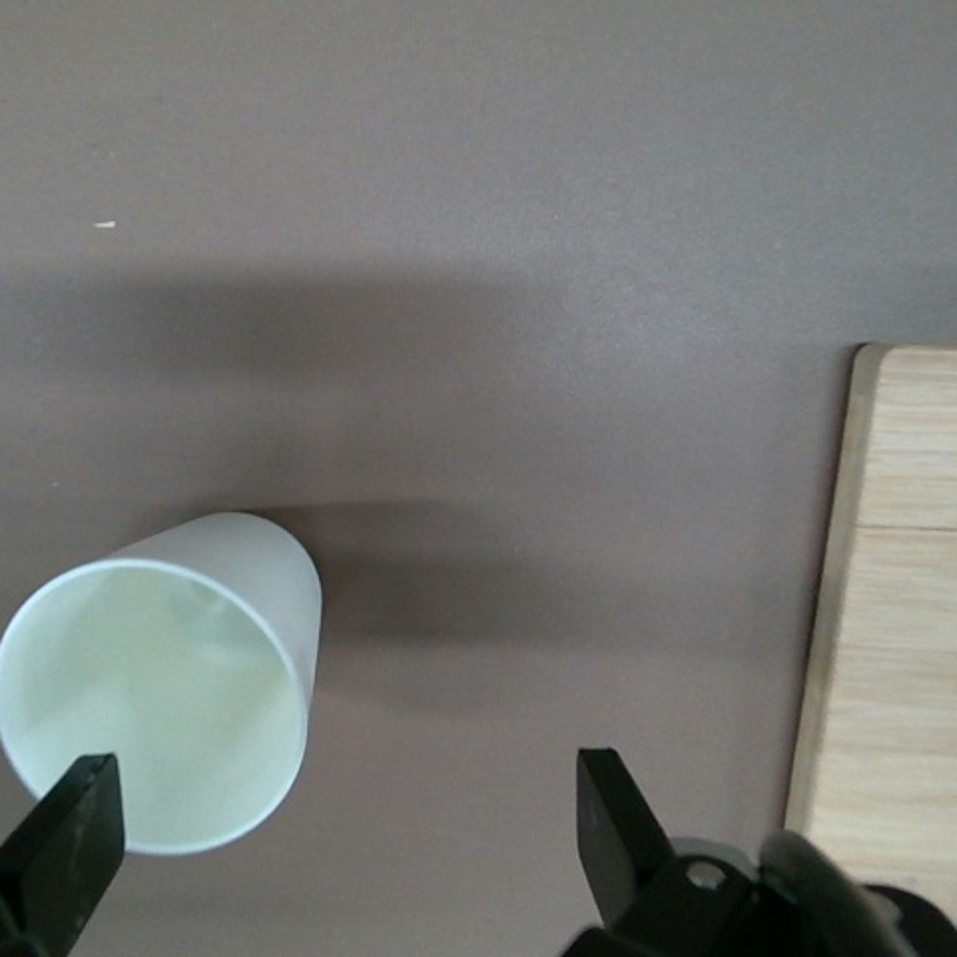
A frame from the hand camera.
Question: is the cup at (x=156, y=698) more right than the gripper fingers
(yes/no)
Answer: no

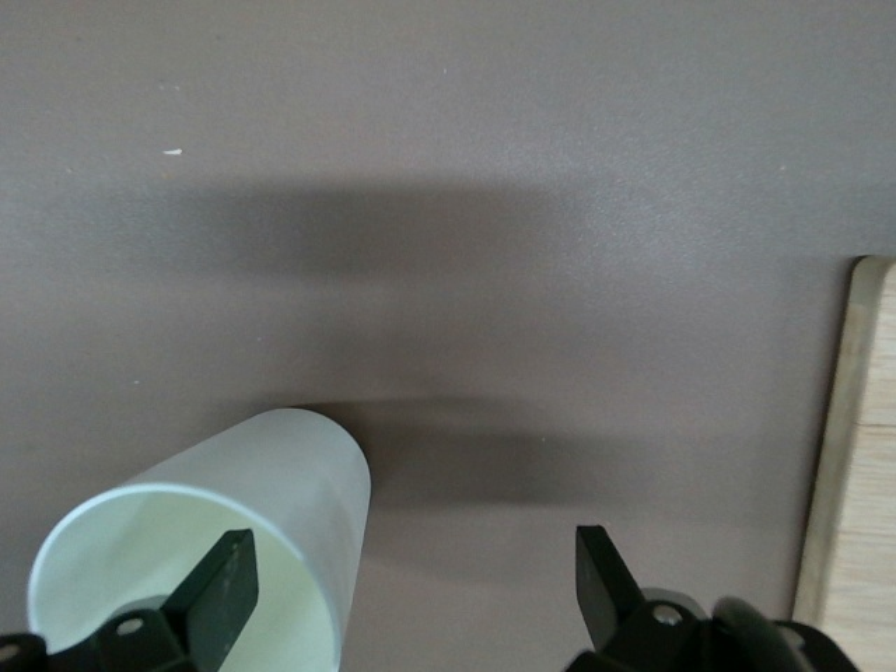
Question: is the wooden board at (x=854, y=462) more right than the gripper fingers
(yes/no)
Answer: yes

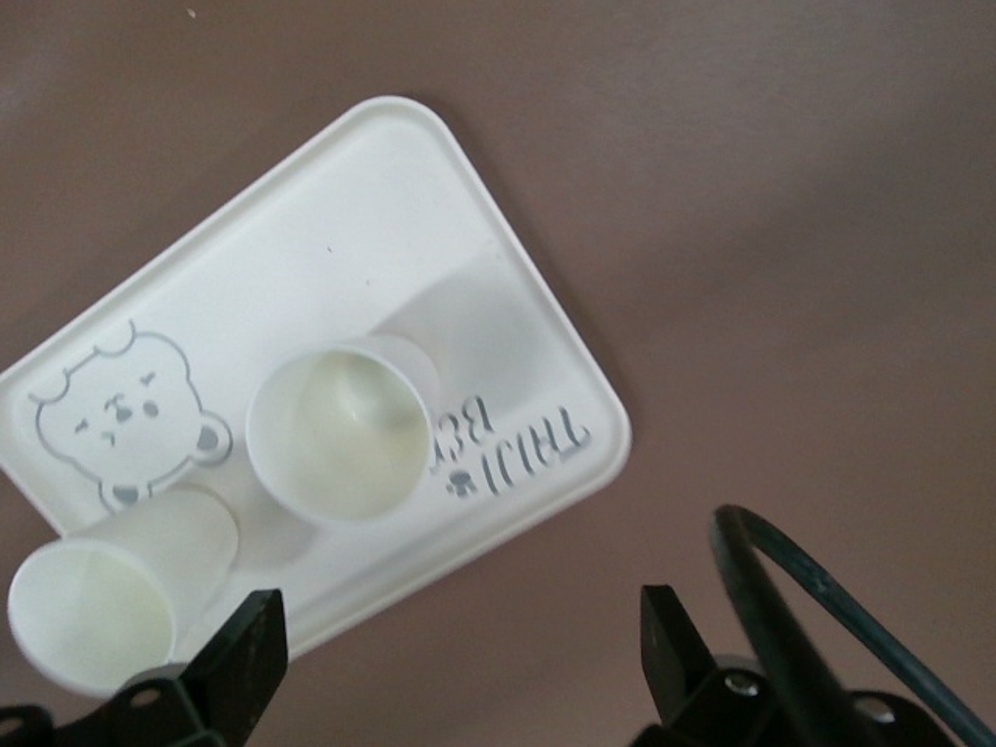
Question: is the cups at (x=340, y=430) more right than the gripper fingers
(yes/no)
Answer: no

